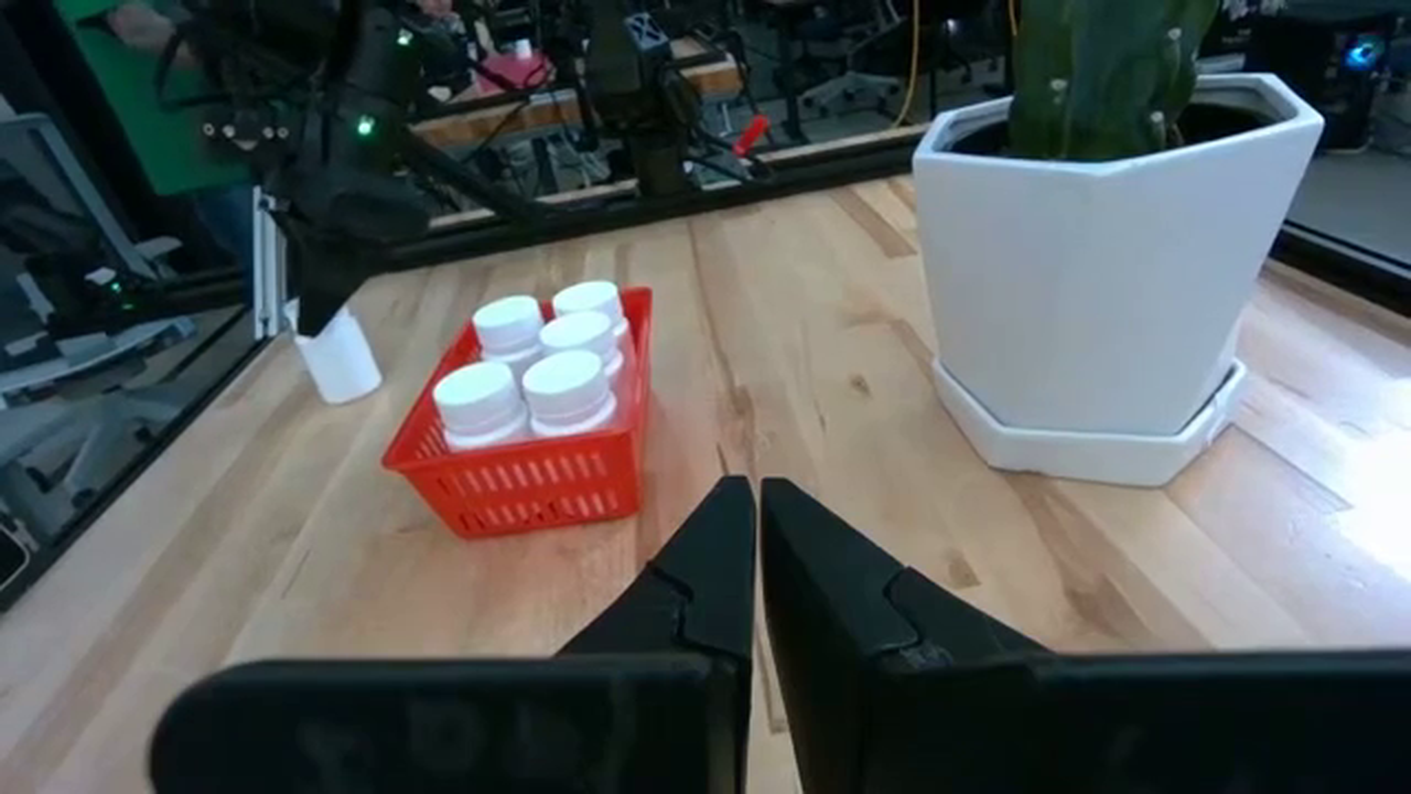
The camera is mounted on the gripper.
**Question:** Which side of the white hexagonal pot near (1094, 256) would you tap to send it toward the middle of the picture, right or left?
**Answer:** Right

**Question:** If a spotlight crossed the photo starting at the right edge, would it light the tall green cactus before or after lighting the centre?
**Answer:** Before

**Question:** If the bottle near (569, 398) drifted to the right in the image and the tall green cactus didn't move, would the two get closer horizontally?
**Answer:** Yes

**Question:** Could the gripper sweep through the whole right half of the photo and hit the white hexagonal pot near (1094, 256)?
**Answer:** Yes

